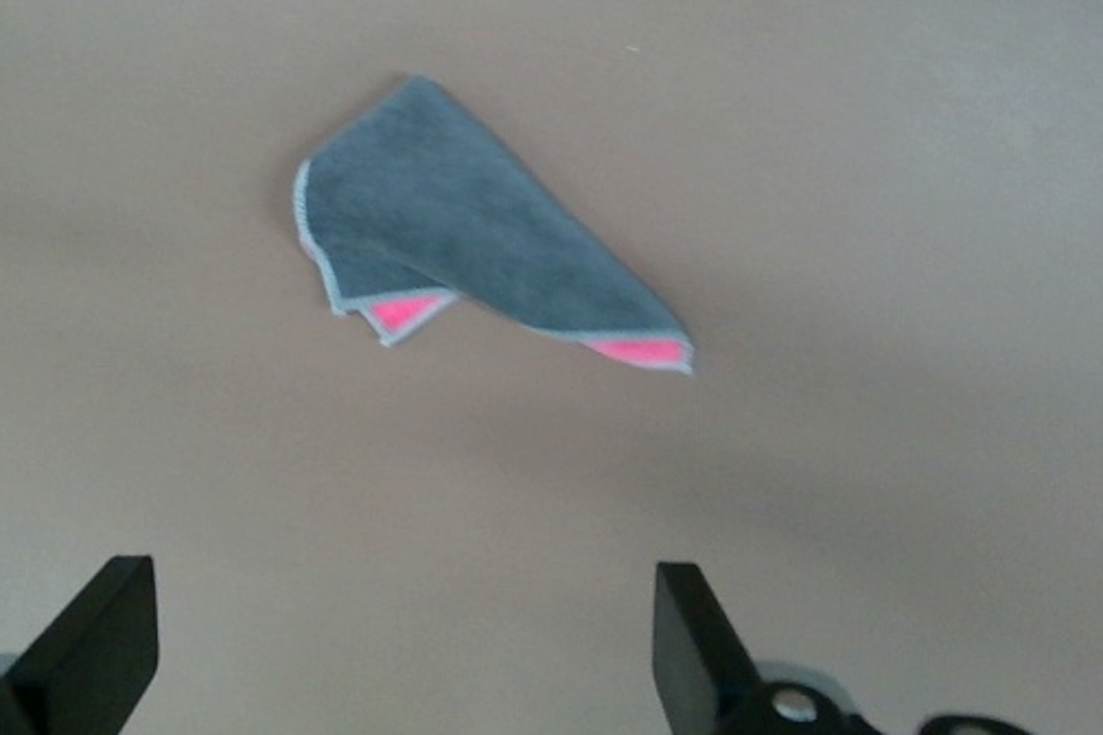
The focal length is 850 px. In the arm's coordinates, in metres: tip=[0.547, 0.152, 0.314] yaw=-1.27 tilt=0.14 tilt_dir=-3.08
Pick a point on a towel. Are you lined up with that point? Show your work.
Towel: at (416, 213)
Where the gripper would land: (462, 239)
Error right in the picture ≈ -0.025 m
Error up in the picture ≈ 0.014 m
Picture right, in the arm's axes = (cos(yaw), sin(yaw)) = (cos(-1.27), sin(-1.27)) = (0.296, -0.955)
Picture up, in the arm's axes = (-sin(yaw), cos(yaw)) = (0.955, 0.296)
Move = error right · picture right + error up · picture up = -0.025 · (0.296, -0.955) + 0.014 · (0.955, 0.296) = (0.006, 0.028) m
Goal = tip + move = (0.547, 0.152) + (0.006, 0.028) = (0.553, 0.180) m
Length of the move = √(0.006² + 0.028²) = 0.029 m
Lined up (within 0.02 m)? 0.029 ≥ 0.02, so no
